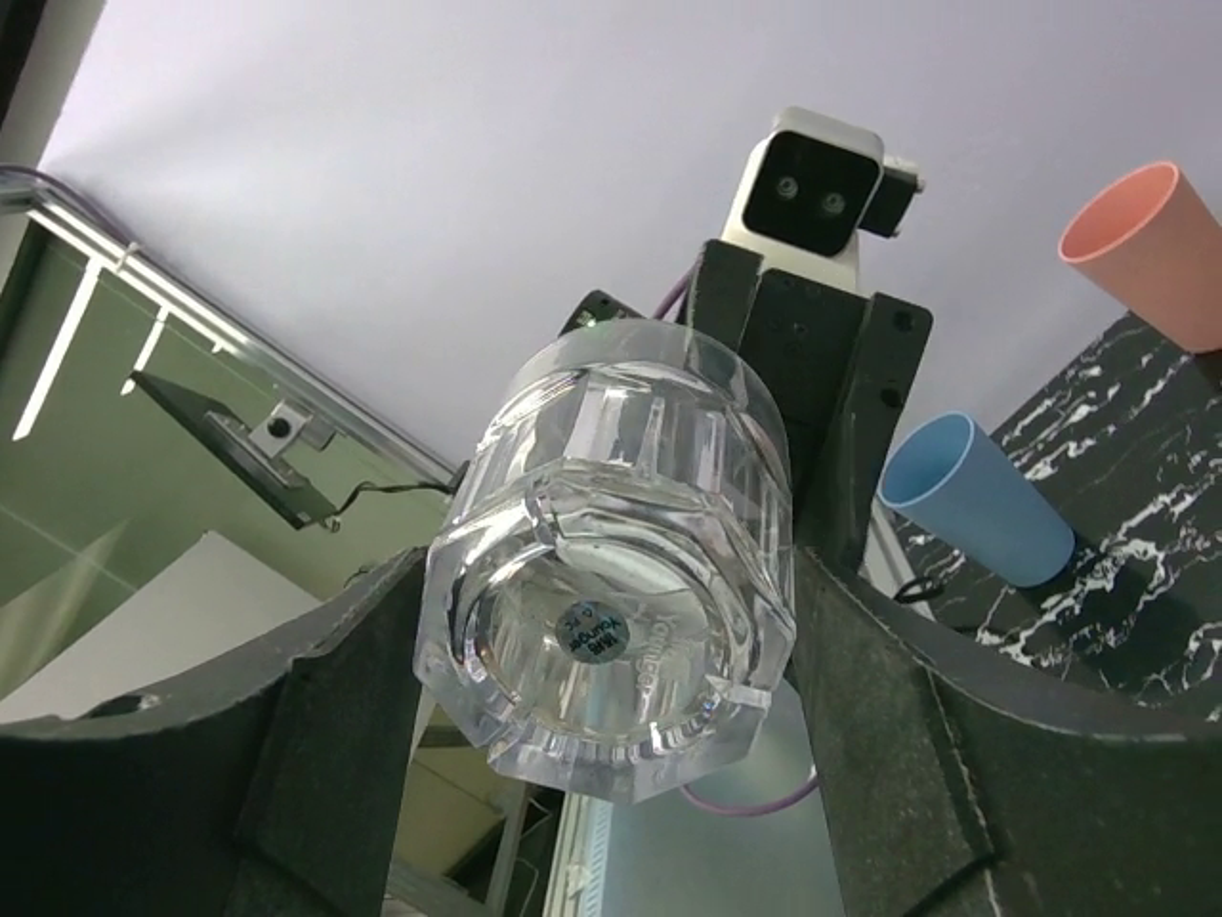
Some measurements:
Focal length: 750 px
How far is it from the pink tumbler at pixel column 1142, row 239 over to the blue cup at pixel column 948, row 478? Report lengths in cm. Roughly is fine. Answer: 21 centimeters.
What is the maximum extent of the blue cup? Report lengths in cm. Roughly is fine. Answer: 14 centimeters.
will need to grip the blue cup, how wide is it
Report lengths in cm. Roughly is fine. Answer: 7 centimeters.
